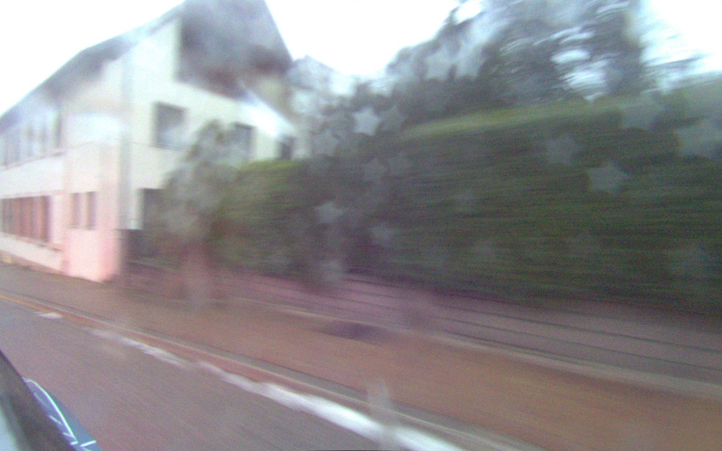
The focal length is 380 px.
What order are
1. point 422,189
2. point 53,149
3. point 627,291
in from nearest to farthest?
point 627,291, point 422,189, point 53,149

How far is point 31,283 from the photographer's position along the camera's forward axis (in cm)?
1045

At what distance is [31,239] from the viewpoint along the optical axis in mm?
14139

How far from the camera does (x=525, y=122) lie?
3.64 meters

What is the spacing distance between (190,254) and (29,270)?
11663mm

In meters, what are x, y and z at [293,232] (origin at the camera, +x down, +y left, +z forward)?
(0.11, 0.95, 5.70)

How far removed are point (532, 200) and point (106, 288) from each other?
31.3 feet

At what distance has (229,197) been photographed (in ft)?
21.5

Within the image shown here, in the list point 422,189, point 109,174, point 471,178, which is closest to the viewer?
point 471,178

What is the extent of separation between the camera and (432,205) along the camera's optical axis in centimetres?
423

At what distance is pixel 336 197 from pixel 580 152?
2862 millimetres

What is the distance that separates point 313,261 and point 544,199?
124 inches

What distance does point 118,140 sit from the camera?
10021 mm

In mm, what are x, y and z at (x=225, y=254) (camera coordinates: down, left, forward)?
(530, 2335, 6736)

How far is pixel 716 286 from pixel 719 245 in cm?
32

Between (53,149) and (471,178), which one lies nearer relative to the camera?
(471,178)

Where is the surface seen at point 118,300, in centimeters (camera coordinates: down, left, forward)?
(197, 628, 994)

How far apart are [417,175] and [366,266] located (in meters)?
1.43

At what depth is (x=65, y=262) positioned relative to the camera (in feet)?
37.6

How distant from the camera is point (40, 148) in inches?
538

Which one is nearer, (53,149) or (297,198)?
(297,198)

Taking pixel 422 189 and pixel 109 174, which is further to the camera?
pixel 109 174

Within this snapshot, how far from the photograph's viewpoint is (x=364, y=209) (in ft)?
15.5
